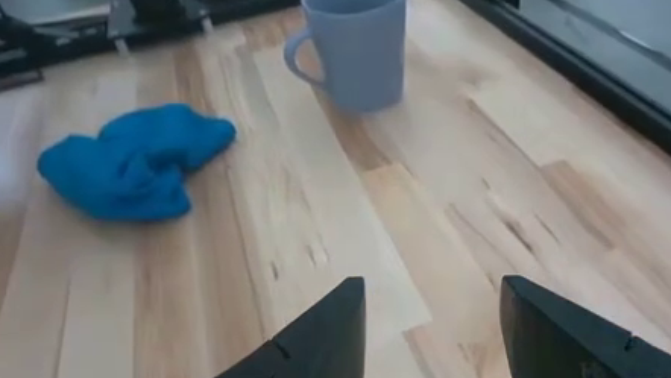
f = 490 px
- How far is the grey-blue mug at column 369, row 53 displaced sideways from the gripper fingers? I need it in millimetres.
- 25 millimeters to the left.
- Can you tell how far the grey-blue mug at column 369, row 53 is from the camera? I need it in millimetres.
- 414 millimeters.
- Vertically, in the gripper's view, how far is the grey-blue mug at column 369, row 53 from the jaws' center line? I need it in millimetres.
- 32 millimeters up.
